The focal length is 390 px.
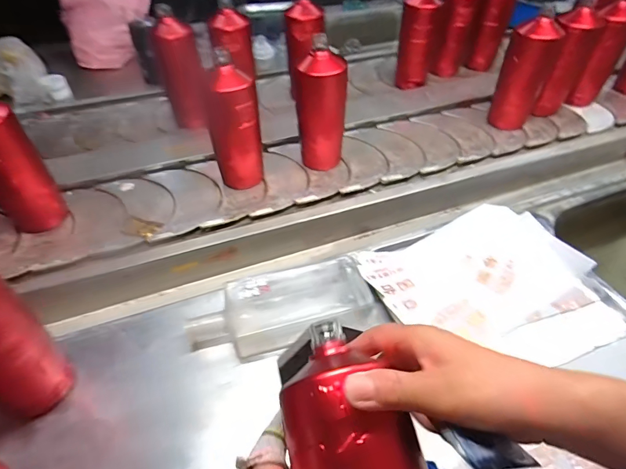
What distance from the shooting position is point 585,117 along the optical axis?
2.487ft

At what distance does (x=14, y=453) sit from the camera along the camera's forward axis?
375 mm

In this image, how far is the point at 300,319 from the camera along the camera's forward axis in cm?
44.8

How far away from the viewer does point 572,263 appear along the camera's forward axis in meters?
0.51

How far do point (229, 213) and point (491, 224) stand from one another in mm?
397

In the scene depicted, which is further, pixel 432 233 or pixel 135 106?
pixel 135 106

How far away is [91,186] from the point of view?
0.65 metres

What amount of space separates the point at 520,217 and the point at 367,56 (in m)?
0.59

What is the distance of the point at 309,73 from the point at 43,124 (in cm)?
57.9

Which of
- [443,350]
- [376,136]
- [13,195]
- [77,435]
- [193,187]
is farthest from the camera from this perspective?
[376,136]

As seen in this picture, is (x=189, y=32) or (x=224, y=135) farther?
(x=189, y=32)

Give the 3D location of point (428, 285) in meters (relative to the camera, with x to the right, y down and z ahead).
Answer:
(0.155, 0.069, 0.518)

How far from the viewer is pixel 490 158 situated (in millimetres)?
679

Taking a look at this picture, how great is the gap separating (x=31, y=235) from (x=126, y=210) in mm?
132

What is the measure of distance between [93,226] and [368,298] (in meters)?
0.43

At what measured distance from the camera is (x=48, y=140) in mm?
736

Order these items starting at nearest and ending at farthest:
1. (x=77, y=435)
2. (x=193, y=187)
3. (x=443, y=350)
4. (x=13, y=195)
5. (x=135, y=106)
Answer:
(x=443, y=350) < (x=77, y=435) < (x=13, y=195) < (x=193, y=187) < (x=135, y=106)

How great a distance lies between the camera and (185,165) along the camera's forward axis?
2.239 ft

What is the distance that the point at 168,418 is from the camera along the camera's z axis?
407 millimetres

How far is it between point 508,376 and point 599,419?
46 mm

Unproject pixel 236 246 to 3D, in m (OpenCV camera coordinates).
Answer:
(-0.115, 0.018, 0.579)

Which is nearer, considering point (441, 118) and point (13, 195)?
point (13, 195)

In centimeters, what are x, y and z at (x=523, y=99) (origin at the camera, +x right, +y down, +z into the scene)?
(38.5, -24.7, 70.6)
